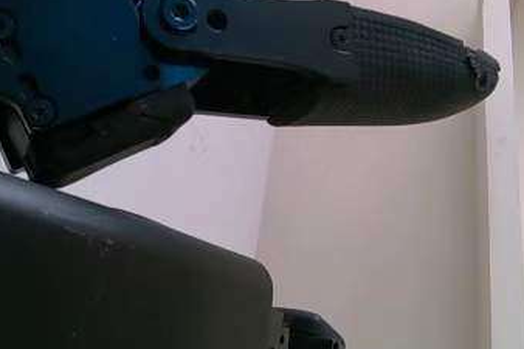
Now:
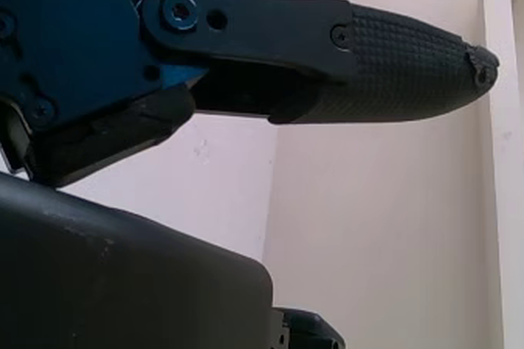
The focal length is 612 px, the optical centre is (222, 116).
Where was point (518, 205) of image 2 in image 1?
[511, 211]
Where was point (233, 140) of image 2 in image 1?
[230, 140]
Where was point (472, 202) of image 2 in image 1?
[466, 207]
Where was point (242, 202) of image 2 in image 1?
[238, 201]
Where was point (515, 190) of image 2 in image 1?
[508, 195]
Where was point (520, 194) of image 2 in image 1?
[513, 200]
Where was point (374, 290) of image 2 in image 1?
[367, 292]
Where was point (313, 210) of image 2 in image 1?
[309, 211]
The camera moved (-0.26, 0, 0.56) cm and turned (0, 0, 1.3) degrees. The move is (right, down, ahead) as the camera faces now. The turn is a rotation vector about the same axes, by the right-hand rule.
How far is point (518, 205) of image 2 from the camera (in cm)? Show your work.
Match in image 1: (511, 211)
Lens distortion: small
With the camera's turn undone = (511, 211) rotated by (0, 0, -1.3) degrees = (513, 204)
Parallax in x = 513 - 518 = -5 px, too small to triangulate
Depth by eye ≈ 58.6 cm
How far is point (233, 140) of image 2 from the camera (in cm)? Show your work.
Match in image 1: (230, 140)
Lens distortion: small
With the camera's turn undone = (230, 140) rotated by (0, 0, -1.3) degrees = (231, 140)
Parallax in x = 231 - 233 = -2 px, too small to triangulate
Depth by eye ≈ 58.0 cm
